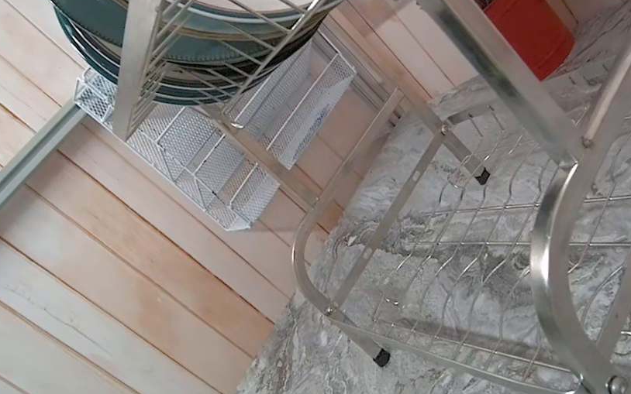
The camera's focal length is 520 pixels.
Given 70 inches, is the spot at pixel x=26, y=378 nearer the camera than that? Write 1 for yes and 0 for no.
1
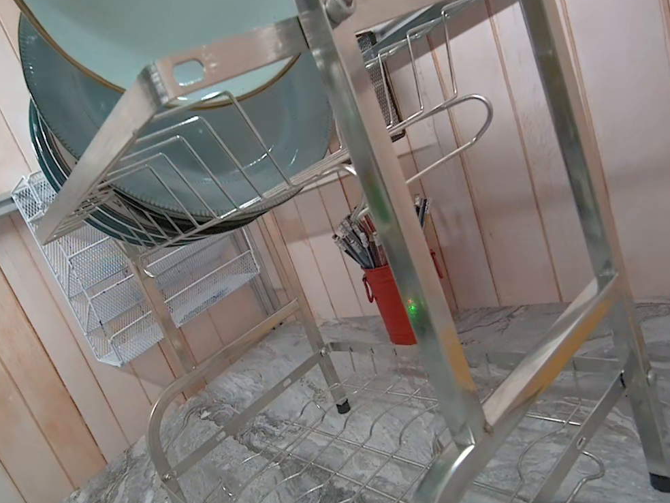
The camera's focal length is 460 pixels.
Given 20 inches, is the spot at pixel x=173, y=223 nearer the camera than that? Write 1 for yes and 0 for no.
1
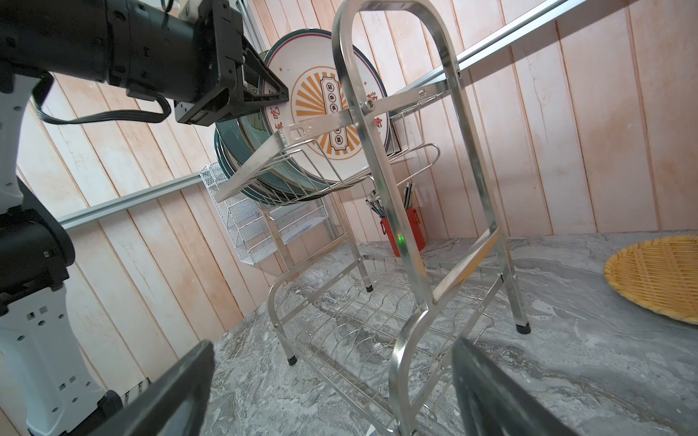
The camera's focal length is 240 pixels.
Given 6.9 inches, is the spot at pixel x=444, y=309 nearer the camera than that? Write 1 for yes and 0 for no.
0
